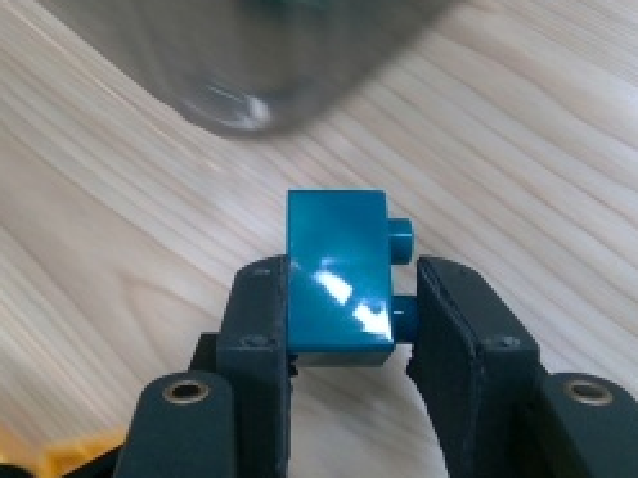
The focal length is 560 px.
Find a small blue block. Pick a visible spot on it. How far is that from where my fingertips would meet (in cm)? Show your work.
Where the fingertips would meet: at (351, 312), depth: about 11.2 cm
Small blue block: at (348, 242), depth: about 9.1 cm
Forward = object depth - fingertip depth = 9.1 - 11.2 = -2.1 cm
Right of the fingertips: about -0.2 cm
Down from the fingertips: about -1.3 cm
Straight-line distance = sqrt(forward^2 + right^2 + down^2) = sqrt((-2.1)^2 + (-0.2)^2 + (-1.3)^2) = 2.5 cm
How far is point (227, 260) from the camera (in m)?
0.134
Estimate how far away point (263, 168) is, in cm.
14.4
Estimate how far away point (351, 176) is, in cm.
14.2
